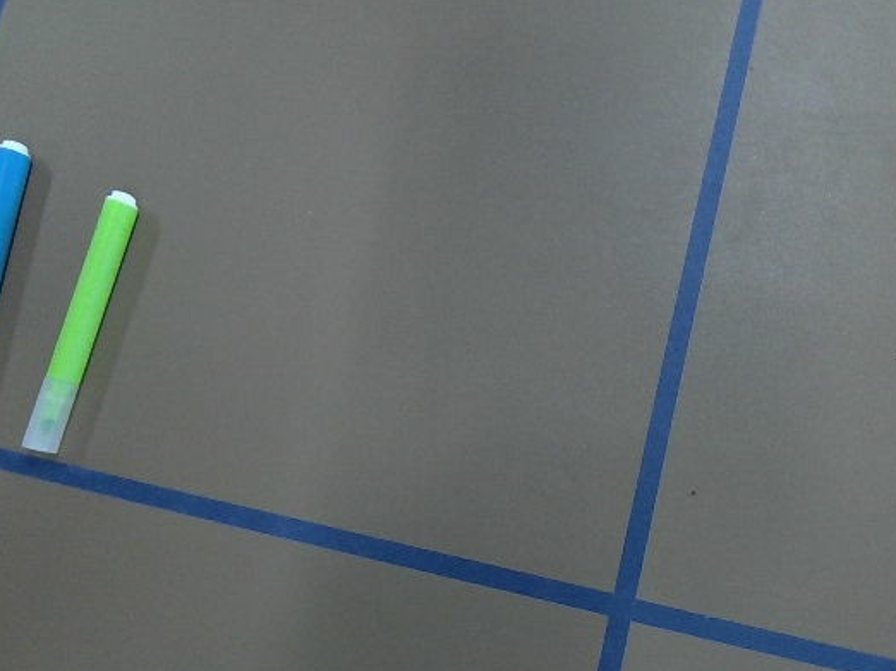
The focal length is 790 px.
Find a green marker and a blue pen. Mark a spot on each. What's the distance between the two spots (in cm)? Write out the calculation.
Green marker: at (90, 302), depth ≈ 38.7 cm
Blue pen: at (9, 175), depth ≈ 39.9 cm
Difference across the image ≈ 8.1 cm
Depth difference = 39.9 - 38.7 = 1.2 cm
Straight-line distance = sqrt(difference across the image^2 + depth difference^2) = sqrt(8.1^2 + 1.2^2) = 8.2 cm
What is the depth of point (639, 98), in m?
0.401
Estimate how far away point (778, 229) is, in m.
0.385
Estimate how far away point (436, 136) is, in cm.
40.3
